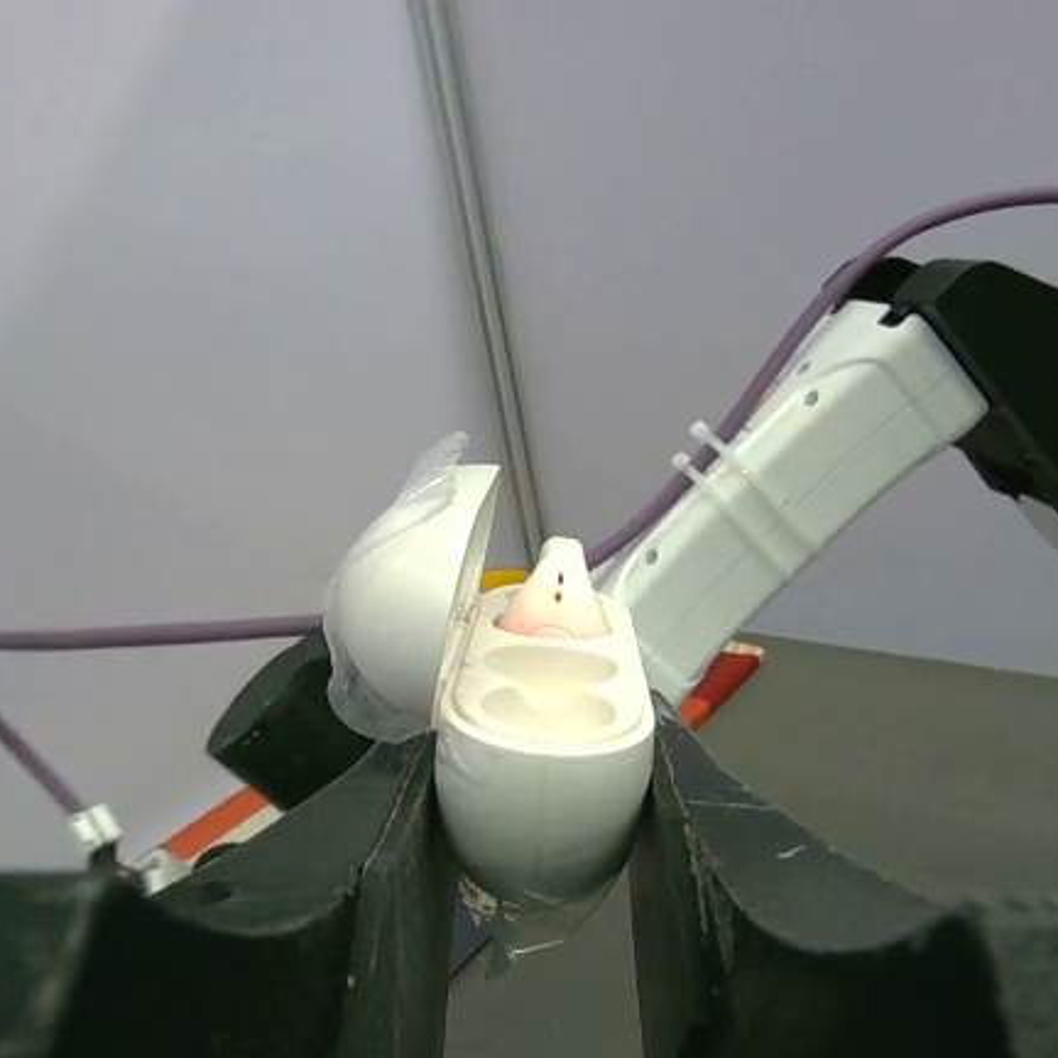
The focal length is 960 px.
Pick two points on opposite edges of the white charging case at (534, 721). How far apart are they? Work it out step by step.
Physical size ≈ 4.7 cm
Edges: (420, 522), (618, 868)
Size in pixels = √((618 − 420)² + (868 − 522)²) = 399 px
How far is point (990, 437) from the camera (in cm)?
37.3
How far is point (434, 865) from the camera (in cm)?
10.4
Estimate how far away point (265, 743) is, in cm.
36.1
